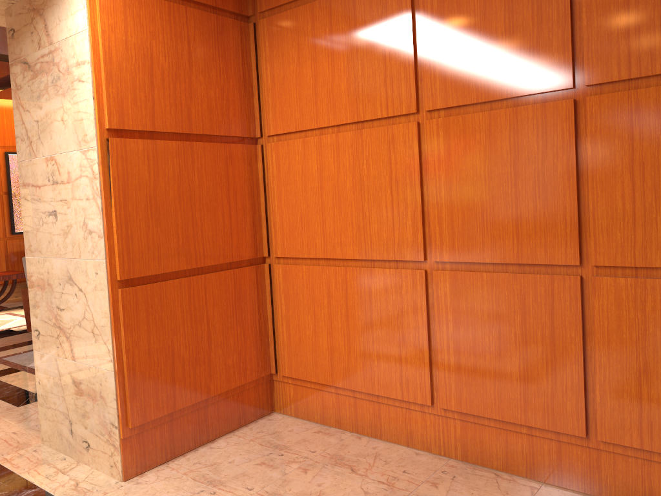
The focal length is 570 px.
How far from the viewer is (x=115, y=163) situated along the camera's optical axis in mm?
3015

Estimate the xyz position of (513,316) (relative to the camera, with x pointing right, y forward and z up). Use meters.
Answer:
(0.90, 2.81, -0.45)

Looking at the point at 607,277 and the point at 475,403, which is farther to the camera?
the point at 475,403

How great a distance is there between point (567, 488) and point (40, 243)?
320 centimetres

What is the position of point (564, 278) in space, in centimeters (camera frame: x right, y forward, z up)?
(108, 264, -25)

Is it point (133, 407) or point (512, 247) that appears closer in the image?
point (512, 247)

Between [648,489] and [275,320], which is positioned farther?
[275,320]

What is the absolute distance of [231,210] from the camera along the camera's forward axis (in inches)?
143

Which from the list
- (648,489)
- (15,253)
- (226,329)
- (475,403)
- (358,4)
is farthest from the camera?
(15,253)

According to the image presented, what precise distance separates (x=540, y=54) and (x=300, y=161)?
1552 millimetres

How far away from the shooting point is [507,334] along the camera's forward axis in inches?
112

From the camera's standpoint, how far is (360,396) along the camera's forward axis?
136 inches

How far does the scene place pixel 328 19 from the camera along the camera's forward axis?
11.1 feet

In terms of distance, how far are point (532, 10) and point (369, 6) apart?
3.05 ft

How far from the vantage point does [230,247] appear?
11.9ft

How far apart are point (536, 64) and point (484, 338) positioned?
136cm

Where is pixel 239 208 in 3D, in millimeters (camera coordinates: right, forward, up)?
(-586, 3698, 105)

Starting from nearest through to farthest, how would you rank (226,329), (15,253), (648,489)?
1. (648,489)
2. (226,329)
3. (15,253)

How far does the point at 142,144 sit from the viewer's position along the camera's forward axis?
124 inches

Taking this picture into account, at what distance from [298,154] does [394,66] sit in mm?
840

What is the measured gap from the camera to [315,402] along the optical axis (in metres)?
3.71

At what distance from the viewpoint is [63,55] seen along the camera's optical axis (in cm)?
313

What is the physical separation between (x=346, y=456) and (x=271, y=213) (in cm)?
157
